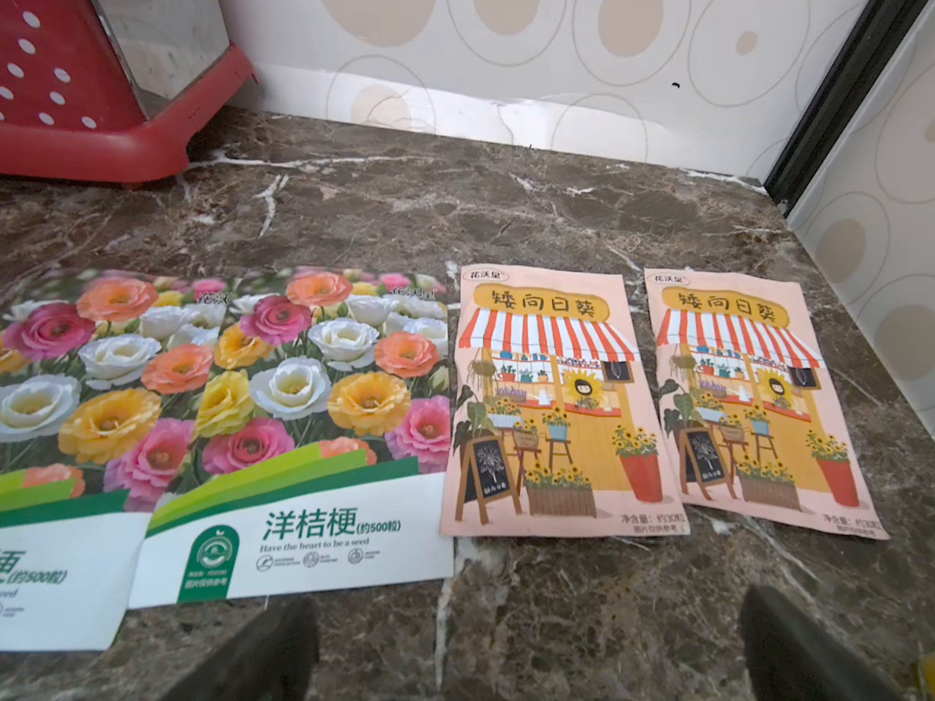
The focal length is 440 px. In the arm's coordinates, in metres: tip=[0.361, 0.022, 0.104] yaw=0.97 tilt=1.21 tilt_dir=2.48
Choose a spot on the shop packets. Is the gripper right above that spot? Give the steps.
Shop packets: at (552, 407)
Spot straight below the gripper: (492, 688)
Offset right in the image ≈ 0.025 m
Offset up in the image ≈ 0.117 m
Image right, in the arm's axes = (cos(yaw), sin(yaw)) = (cos(0.97), sin(0.97)) = (0.565, 0.825)
Image up, in the arm's axes = (-sin(yaw), cos(yaw)) = (-0.825, 0.565)
Move = offset right * image right + offset up * image up = 0.025 * (0.565, 0.825) + 0.117 * (-0.825, 0.565) = (-0.082, 0.087) m
New position = tip + move = (0.361, 0.022) + (-0.082, 0.087) = (0.279, 0.109) m
Length of the move = sqrt((-0.082)^2 + 0.087^2) = 0.120 m
Lined up (within 0.02 m)? 0.120 >= 0.02, so no
